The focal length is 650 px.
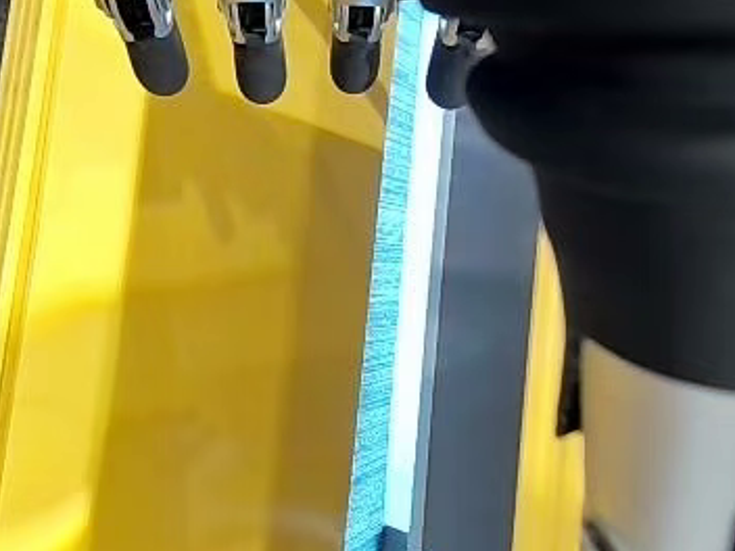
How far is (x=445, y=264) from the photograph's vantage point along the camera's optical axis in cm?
94.8

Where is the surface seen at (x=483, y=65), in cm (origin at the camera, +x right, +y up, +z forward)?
(1.2, 2.1, 6.7)

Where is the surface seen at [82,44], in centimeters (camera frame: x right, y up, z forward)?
(-15.6, 12.6, 33.6)

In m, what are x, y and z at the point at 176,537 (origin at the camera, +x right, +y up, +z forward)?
(-0.127, -0.173, 0.434)

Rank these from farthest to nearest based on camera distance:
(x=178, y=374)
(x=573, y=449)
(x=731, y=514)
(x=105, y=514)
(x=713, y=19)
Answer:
(x=178, y=374) > (x=105, y=514) > (x=573, y=449) > (x=731, y=514) > (x=713, y=19)

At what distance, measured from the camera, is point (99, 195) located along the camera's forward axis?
35.2 centimetres

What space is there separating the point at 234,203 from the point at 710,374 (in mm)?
427

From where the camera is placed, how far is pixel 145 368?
0.40 metres

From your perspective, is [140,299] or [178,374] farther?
[178,374]

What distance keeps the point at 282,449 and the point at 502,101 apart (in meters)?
0.52

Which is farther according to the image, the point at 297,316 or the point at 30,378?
the point at 297,316

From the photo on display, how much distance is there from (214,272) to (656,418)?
40.5cm

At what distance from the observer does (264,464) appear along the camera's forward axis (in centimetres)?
52.1

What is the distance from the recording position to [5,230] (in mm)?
311

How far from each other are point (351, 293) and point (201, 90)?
27.9 cm

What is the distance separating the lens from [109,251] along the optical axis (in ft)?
1.19

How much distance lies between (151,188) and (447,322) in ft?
2.02

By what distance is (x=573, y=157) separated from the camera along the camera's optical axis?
0.06 metres

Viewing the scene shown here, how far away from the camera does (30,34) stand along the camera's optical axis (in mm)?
323

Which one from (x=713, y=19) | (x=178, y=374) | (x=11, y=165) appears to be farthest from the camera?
(x=178, y=374)

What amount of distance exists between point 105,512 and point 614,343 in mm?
376

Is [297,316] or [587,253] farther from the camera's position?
[297,316]

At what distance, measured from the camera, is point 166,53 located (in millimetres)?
156
